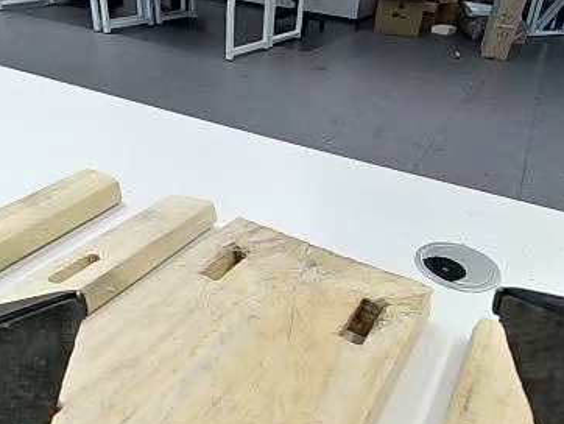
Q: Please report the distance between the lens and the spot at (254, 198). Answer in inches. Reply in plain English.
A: The range from the camera to the spot at (254, 198) is 15.6in.
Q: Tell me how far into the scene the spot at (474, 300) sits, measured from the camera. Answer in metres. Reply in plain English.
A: From the lens, the spot at (474, 300) is about 0.298m away.
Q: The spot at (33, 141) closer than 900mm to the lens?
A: Yep
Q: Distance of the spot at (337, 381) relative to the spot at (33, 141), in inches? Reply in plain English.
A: The real-world distance between the spot at (33, 141) and the spot at (337, 381) is approximately 15.5in.
